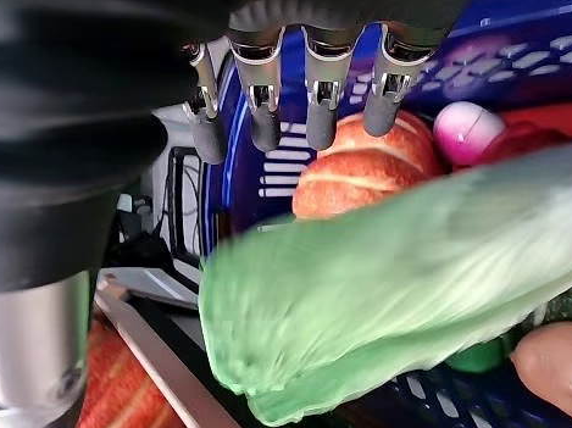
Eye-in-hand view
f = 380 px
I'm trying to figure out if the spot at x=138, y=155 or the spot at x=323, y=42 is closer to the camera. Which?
The spot at x=138, y=155
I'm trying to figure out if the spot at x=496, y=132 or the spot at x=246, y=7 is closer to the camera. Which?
The spot at x=246, y=7
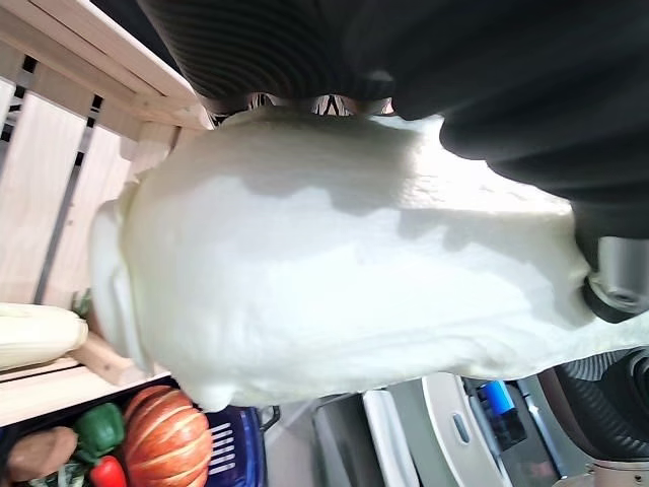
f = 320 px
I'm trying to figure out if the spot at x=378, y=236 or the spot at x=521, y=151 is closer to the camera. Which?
The spot at x=521, y=151
